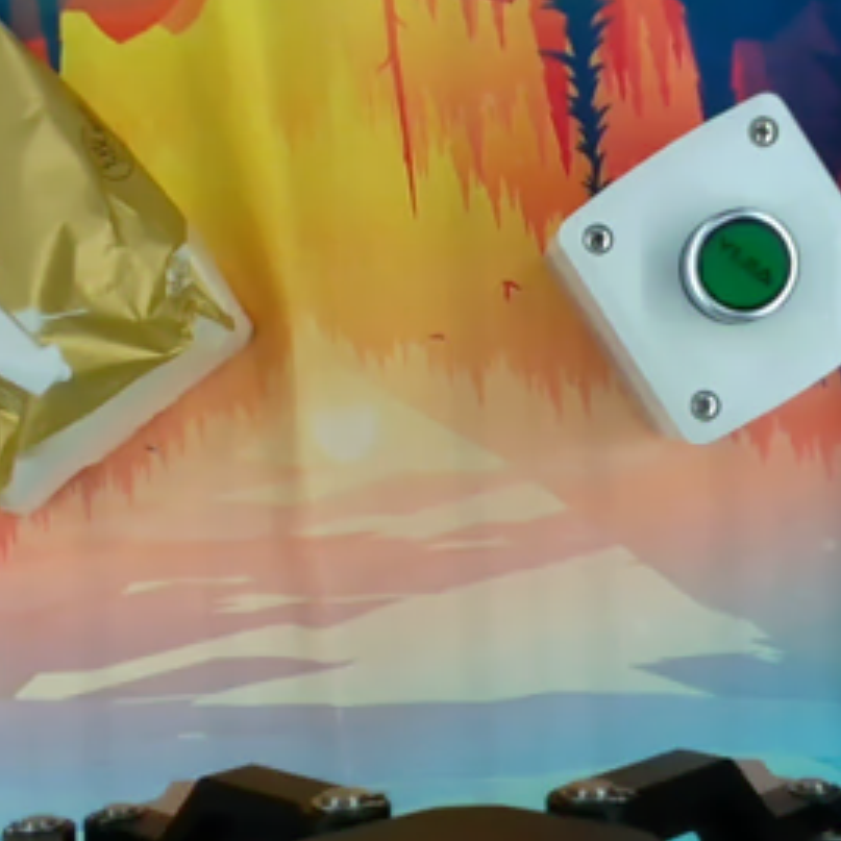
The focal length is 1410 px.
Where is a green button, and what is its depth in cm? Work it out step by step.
Position in the image: (739, 267)
Edge pixels: (686, 265), (795, 265)
Span in the image = 795 - 686 = 109 px
True span ≈ 2.8 cm
Distance = focal length × true span / span in the image = 1410 × 2.8 / 109 = 36.2 cm
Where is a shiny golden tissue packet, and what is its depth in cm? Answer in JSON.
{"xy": [51, 220], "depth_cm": 38.6}
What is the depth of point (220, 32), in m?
0.436
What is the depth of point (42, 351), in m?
0.372
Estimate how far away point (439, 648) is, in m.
0.443
